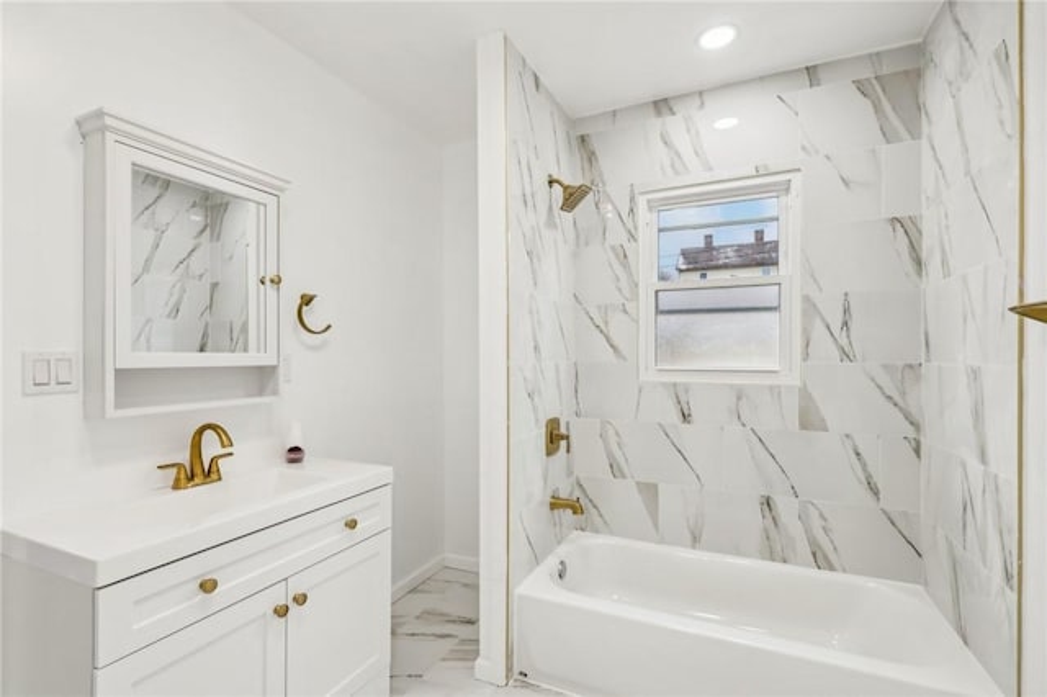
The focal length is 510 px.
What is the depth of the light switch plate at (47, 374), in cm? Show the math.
Edge pixels: (22, 373), (78, 373)
Actual span ~ 15.3 cm
Span in pixels = 78 - 22 = 56 px
Distance from the camera = focal length * actual span / span in pixels = 510 * 15.3 / 56 = 139.3 cm
